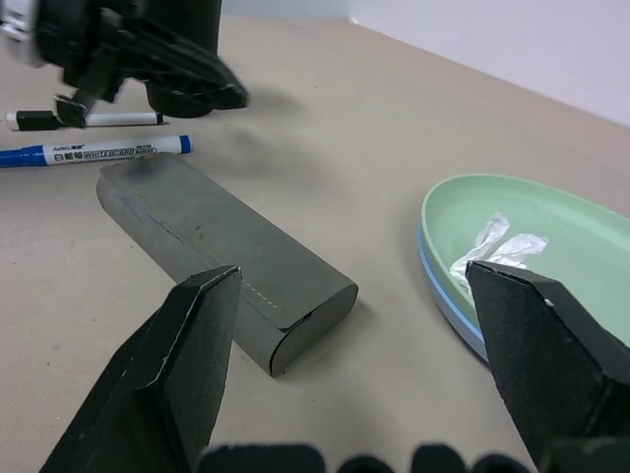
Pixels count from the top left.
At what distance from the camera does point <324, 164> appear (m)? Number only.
0.32

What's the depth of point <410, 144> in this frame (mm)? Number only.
384

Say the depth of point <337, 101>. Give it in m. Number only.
0.44

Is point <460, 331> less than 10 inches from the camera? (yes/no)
yes

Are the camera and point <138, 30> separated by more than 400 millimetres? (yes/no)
no

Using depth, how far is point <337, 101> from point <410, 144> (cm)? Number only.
11

